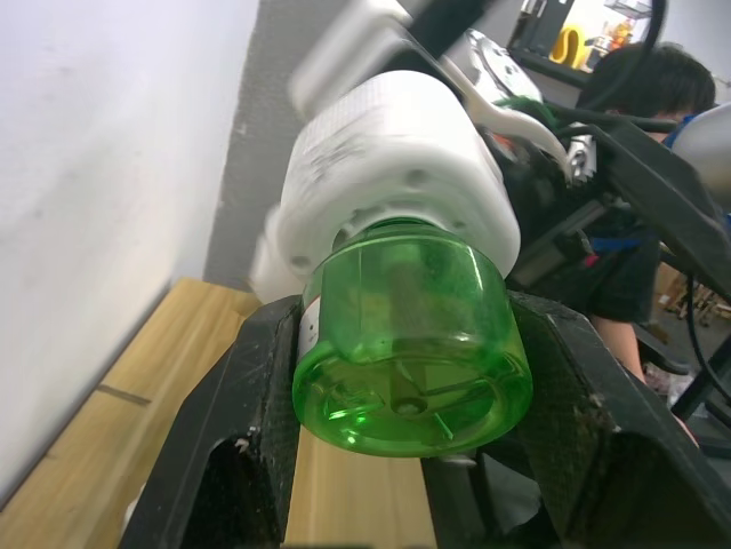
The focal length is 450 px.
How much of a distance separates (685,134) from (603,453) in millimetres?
239

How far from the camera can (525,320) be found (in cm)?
8.0

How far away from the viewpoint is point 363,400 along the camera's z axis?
0.08m

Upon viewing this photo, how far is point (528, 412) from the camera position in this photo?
0.08 metres

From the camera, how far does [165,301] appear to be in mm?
501

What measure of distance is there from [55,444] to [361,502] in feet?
0.74

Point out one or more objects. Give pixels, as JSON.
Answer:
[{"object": "person", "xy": [649, 85]}]

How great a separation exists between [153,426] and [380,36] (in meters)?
0.34

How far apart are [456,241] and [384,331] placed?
24 millimetres

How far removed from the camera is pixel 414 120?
0.10 m

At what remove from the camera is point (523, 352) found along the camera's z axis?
2.90 inches

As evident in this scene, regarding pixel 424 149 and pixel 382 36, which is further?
pixel 382 36

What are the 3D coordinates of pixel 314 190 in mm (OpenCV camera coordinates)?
(-10, -17, 98)

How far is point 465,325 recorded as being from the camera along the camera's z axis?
2.74 inches

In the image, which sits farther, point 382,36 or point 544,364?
point 382,36

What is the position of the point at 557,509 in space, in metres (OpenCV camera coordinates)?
(0.030, 0.037, 0.069)

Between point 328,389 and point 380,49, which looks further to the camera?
point 380,49

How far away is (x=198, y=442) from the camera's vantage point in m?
0.06
